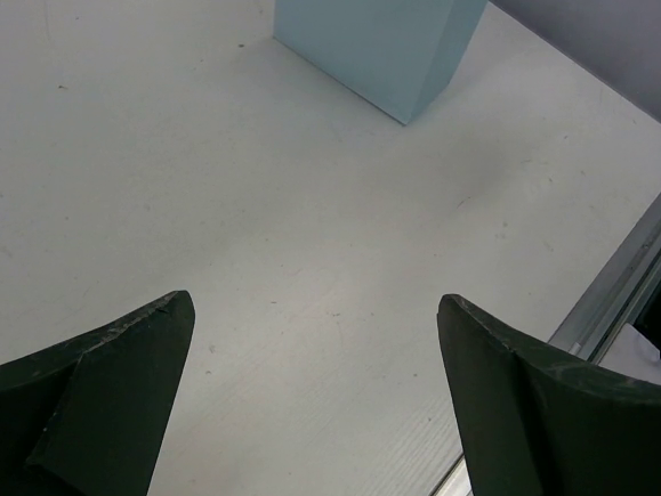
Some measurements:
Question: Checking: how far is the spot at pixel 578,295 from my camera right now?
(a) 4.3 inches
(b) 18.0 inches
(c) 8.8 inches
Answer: (b)

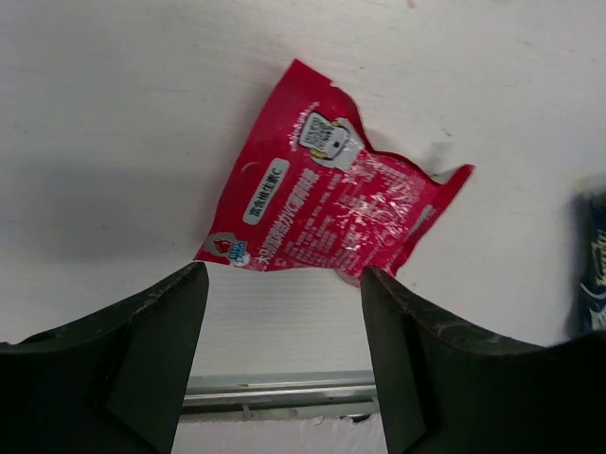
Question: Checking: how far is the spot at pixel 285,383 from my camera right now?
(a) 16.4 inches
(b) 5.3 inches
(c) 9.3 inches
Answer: (c)

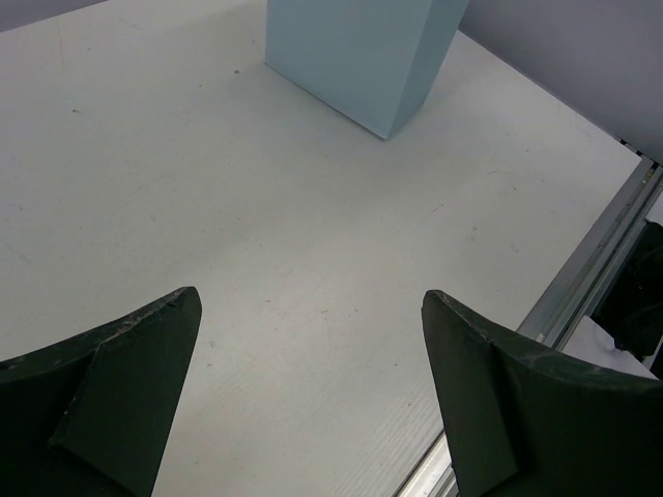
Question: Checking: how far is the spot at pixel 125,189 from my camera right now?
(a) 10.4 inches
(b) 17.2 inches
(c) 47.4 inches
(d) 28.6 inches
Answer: (b)

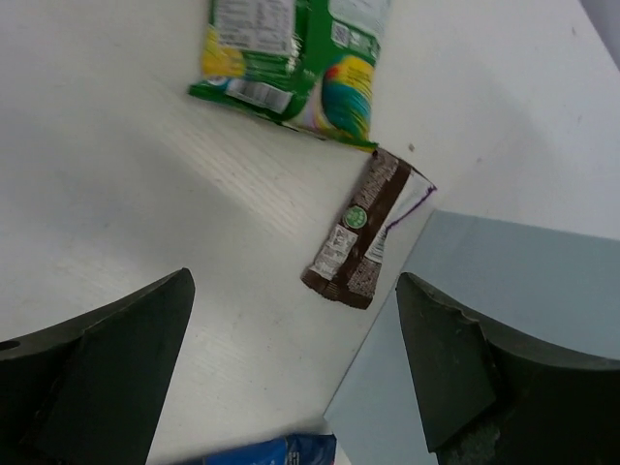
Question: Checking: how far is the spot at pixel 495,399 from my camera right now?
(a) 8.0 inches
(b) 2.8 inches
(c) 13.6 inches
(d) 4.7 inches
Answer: (b)

